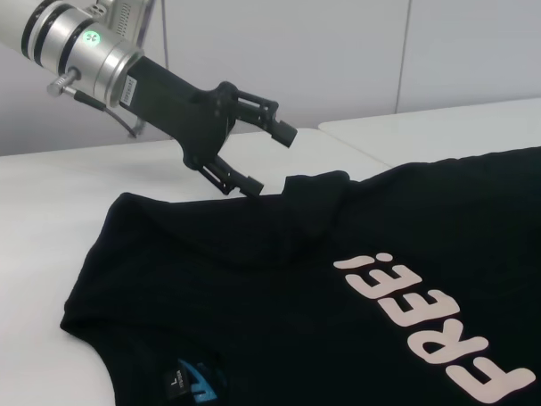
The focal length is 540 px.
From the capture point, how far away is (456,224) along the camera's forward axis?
528mm

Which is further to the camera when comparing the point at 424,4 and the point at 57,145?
the point at 424,4

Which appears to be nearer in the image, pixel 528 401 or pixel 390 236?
pixel 528 401

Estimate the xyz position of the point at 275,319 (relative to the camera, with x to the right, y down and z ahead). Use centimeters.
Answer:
(0.4, 8.2, 37.8)

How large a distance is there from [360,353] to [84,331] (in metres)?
0.183

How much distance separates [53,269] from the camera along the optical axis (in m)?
0.442

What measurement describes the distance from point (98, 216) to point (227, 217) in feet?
0.422

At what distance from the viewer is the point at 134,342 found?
35.0cm

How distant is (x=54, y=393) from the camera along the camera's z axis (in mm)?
315

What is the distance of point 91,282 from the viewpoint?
1.353ft

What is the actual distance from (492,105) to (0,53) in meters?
0.817

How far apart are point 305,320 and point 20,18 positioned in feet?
1.130

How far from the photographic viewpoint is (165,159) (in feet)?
2.285

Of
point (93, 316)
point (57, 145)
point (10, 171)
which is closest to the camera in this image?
point (93, 316)

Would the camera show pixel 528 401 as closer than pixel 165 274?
Yes

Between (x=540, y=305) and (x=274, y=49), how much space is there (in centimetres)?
57.2

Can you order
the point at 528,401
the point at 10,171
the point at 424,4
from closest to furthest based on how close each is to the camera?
1. the point at 528,401
2. the point at 10,171
3. the point at 424,4

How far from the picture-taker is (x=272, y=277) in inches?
16.89

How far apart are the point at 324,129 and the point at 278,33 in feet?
0.533

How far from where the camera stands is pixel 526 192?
609 mm

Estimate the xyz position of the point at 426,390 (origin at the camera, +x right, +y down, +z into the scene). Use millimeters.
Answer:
(91, 109, 316)

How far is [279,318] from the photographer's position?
0.380 m

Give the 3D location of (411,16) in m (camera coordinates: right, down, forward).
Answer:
(0.233, -0.309, 0.902)
